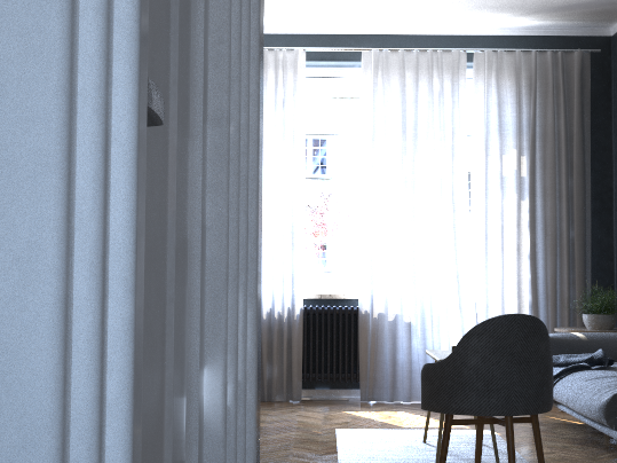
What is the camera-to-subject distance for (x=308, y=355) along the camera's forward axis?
26.7 feet

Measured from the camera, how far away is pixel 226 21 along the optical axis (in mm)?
1422

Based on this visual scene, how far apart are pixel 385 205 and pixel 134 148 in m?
7.52

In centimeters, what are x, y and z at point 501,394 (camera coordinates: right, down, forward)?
(86, 72, 450)

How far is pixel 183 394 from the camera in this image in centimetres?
132

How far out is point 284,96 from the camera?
8.01 metres

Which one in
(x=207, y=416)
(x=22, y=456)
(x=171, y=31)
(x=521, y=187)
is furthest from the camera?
(x=521, y=187)

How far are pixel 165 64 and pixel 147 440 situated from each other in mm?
436

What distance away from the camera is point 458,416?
7.11 meters

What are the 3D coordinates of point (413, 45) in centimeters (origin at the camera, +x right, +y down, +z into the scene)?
(86, -152, 823)

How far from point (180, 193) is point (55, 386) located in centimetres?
82

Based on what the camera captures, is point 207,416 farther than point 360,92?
No

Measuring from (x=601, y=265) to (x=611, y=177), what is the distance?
720 millimetres

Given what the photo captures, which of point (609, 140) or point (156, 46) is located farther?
point (609, 140)

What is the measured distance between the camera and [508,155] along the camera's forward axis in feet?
26.1

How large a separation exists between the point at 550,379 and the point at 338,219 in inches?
154

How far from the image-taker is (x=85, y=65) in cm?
49

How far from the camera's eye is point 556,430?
6.48 metres

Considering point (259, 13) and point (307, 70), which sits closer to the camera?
point (259, 13)

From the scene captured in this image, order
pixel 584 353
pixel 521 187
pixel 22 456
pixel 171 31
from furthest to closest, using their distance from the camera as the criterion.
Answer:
pixel 521 187 → pixel 584 353 → pixel 171 31 → pixel 22 456

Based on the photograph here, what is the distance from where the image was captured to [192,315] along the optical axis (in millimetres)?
1349

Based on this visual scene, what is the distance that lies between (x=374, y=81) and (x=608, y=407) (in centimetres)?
375

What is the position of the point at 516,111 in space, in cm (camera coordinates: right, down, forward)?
(166, -95, 802)
